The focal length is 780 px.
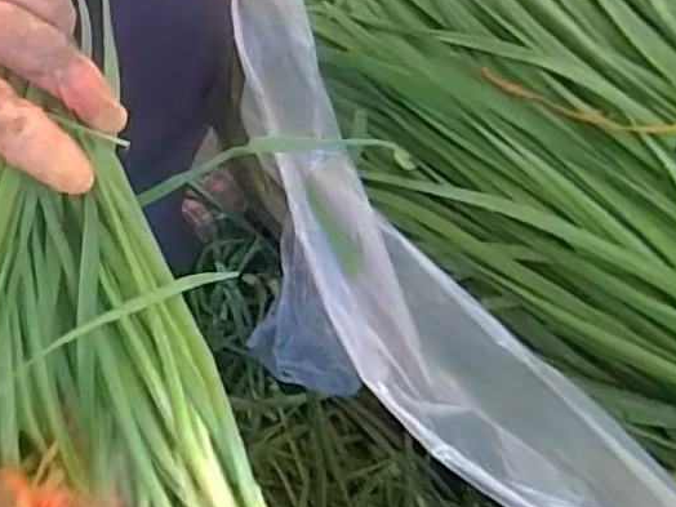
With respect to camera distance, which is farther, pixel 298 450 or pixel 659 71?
pixel 298 450

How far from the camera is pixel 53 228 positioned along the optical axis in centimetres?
28.3

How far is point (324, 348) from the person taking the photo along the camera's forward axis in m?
0.54

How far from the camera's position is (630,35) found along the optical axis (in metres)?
0.50

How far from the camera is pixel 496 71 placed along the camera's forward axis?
49.0 cm

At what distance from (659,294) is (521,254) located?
0.07m

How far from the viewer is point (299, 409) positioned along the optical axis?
0.71 meters

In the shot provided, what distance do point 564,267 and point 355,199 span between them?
117 mm

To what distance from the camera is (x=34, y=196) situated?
275 mm

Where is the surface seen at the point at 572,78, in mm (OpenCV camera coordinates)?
(126, -101, 475)

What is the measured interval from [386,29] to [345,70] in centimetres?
3.7

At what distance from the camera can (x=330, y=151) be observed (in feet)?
1.43

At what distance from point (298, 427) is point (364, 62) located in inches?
13.51

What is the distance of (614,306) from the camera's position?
452 mm

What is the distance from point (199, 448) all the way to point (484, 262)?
0.810 feet

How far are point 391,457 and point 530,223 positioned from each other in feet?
1.07

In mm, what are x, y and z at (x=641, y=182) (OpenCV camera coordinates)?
(152, -40, 456)

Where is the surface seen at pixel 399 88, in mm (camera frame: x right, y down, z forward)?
(35, -106, 511)

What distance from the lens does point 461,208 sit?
1.602ft
